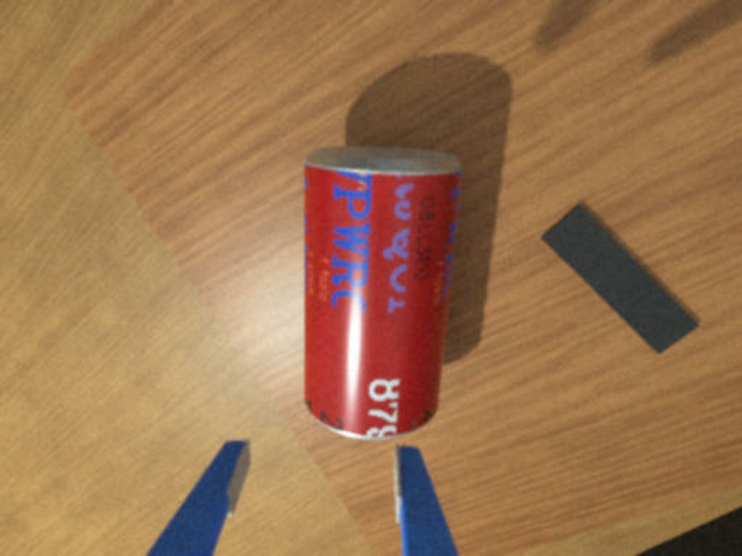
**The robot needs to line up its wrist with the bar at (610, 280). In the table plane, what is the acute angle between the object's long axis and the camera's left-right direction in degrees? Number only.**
43

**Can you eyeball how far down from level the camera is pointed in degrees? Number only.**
70

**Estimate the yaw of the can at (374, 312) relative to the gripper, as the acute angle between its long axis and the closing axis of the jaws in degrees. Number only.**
89

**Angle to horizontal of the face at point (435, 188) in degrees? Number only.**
45

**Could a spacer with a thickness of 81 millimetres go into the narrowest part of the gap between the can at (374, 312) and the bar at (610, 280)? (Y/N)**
N

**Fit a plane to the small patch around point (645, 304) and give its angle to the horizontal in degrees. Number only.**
0

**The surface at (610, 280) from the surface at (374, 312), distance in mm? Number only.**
123

